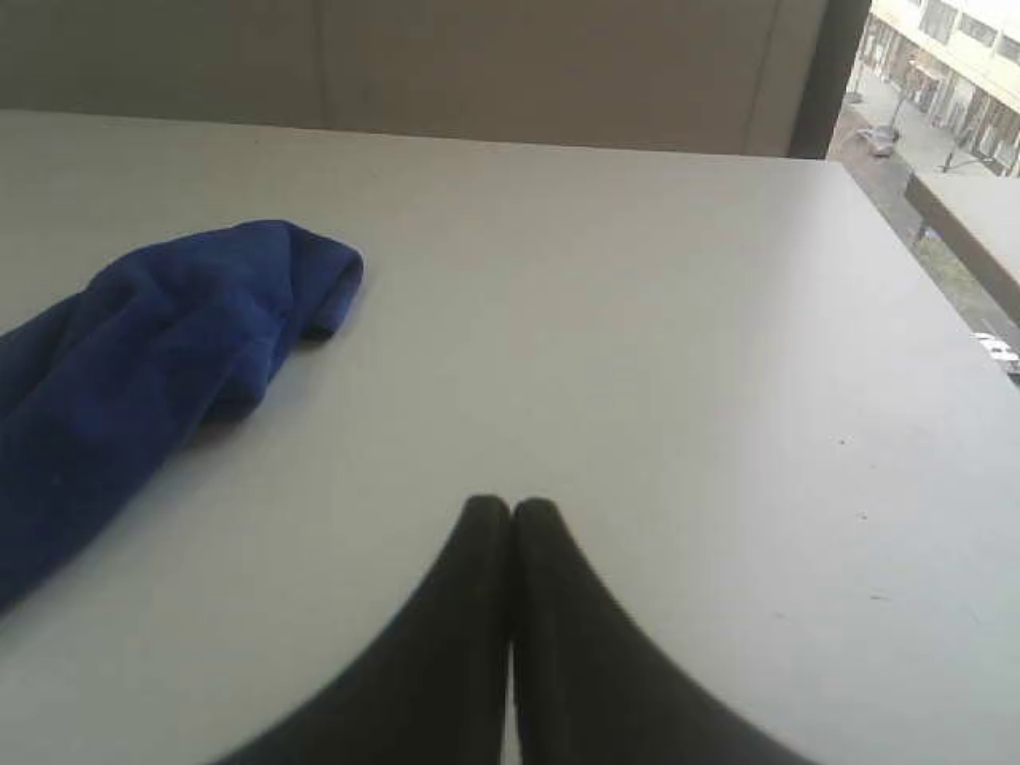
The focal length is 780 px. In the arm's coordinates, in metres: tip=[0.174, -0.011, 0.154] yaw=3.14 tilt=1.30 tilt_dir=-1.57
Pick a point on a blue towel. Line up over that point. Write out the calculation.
Blue towel: pixel (144, 367)
Going straight down, the gripper lands: below the image
Gap right in the image ≈ -0.149 m
Gap up in the image ≈ 0.186 m
Image right, in the arm's axes = (cos(yaw), sin(yaw)) = (cos(3.14), sin(3.14)) = (-1.000, 0.002)
Image up, in the arm's axes = (-sin(yaw), cos(yaw)) = (-0.002, -1.000)
Move = gap right * image right + gap up * image up = -0.149 * (-1.000, 0.002) + 0.186 * (-0.002, -1.000) = (0.149, -0.186) m
Target = tip + move = (0.174, -0.011) + (0.149, -0.186) = (0.323, -0.197) m
Distance to move = sqrt(0.149^2 + (-0.186)^2) = 0.238 m
Lined up before moving (within 0.02 m)? 0.238 >= 0.02, so no
